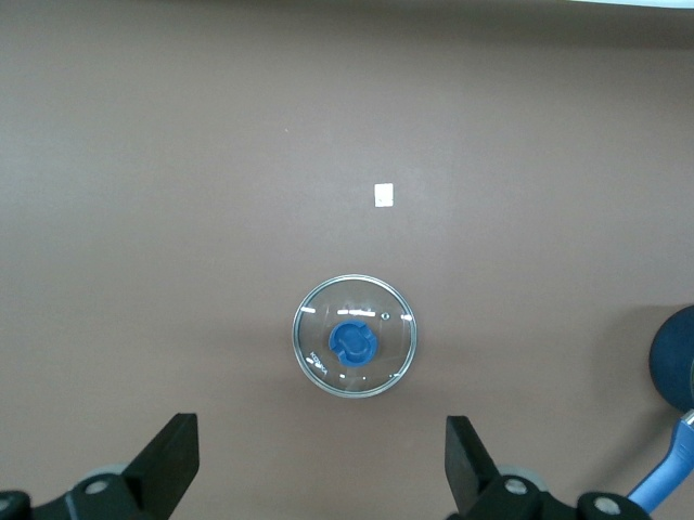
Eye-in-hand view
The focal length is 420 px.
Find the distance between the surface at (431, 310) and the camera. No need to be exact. approx. 58cm
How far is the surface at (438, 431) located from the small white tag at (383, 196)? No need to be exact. approx. 33cm
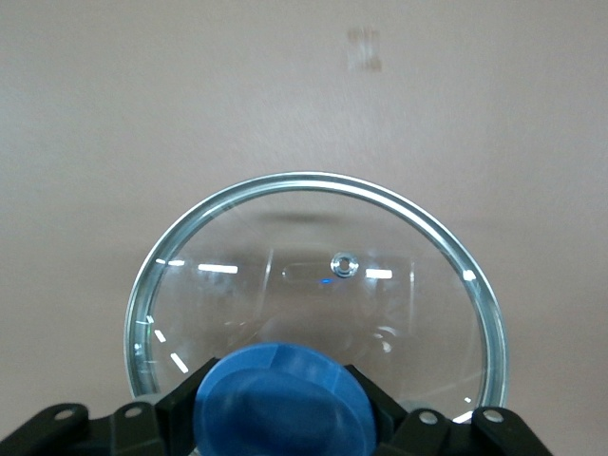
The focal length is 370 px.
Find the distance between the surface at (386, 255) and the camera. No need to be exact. approx. 25cm
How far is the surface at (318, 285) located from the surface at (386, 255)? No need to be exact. approx. 5cm
